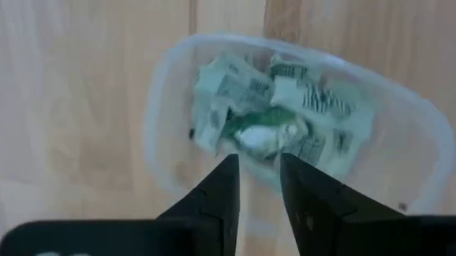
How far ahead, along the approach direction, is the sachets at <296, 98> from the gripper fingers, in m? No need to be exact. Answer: The sachets at <296, 98>: 0.04 metres.
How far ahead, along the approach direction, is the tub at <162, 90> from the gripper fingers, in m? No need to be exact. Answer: The tub at <162, 90>: 0.07 metres.
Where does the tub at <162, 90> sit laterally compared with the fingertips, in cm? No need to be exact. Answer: It comes to 6 centimetres to the left.
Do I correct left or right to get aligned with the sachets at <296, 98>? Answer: Should be right.
